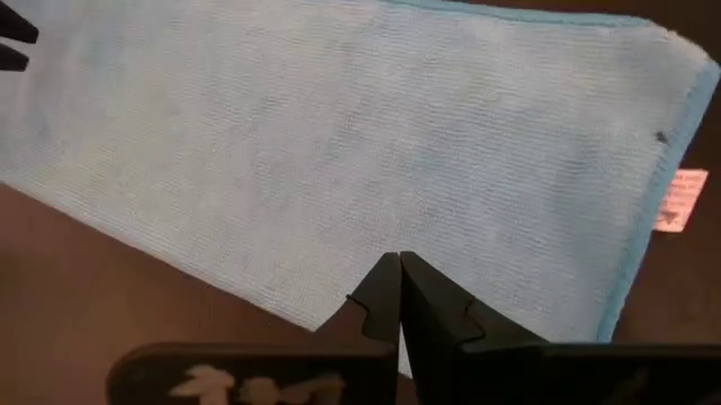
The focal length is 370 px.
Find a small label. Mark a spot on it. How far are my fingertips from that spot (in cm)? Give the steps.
Where the fingertips would meet: pixel (398, 267), depth ~ 10.9 cm
Small label: pixel (679, 197), depth ~ 12.2 cm
Forward = object depth - fingertip depth = 12.2 - 10.9 = 1.3 cm
Right of the fingertips ~ 9.7 cm
Down from the fingertips ~ -2.1 cm
Straight-line distance = sqrt(forward**2 + right**2 + down**2) = sqrt(1.3**2 + 9.7**2 + (-2.1)**2) = 10.0 cm
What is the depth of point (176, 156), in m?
0.193
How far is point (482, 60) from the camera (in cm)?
15.3
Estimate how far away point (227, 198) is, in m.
0.183
